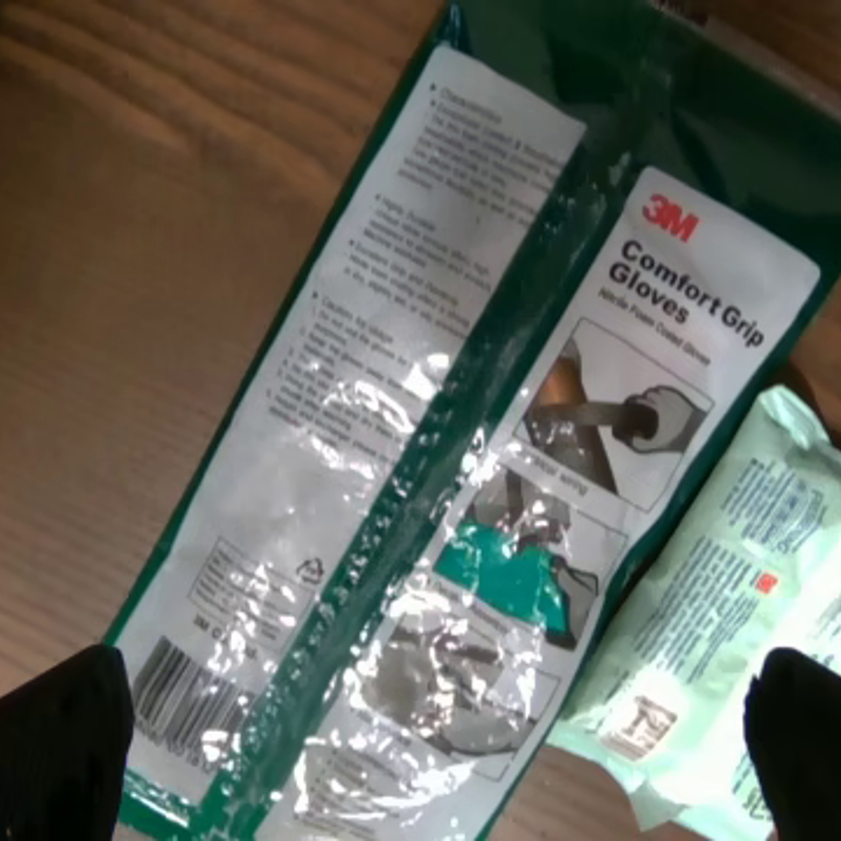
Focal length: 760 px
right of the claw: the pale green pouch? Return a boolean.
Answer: True
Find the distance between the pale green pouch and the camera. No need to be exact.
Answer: Around 21 cm.
